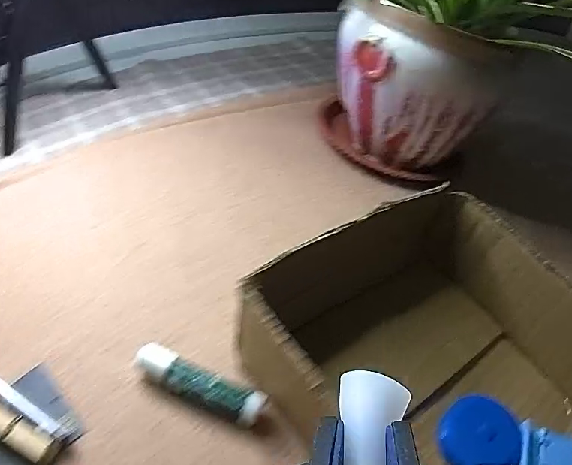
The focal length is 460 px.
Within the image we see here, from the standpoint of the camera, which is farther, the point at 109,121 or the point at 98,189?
the point at 109,121

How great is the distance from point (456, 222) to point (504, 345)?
89 mm

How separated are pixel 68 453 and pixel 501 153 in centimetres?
50.6

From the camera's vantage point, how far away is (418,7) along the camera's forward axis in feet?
1.030

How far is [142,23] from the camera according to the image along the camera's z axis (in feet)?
1.768

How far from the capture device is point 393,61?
0.320 metres

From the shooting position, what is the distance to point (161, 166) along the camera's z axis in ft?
1.203

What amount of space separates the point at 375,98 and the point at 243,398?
250mm

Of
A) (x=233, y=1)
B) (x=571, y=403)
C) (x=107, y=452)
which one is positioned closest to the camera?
(x=107, y=452)

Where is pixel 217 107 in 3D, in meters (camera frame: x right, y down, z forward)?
(-0.072, -0.127, 0.454)

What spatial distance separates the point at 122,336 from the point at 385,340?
155 millimetres

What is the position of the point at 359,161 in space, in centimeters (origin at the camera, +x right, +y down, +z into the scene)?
(6.4, -6.4, 40.9)

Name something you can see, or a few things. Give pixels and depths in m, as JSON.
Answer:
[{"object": "potted plant", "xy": [405, 98], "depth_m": 0.336}, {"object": "brown table", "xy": [98, 218], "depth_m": 0.316}, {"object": "open cardboard box", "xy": [271, 339], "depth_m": 0.194}, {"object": "small white plastic cup", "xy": [371, 411], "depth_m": 0.119}, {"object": "green tube", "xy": [204, 384], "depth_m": 0.221}]

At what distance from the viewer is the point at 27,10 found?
1.062 feet

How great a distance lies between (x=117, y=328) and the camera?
0.254m

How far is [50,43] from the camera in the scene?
0.472m

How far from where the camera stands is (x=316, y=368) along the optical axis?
0.245m

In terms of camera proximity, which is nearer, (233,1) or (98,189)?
(98,189)
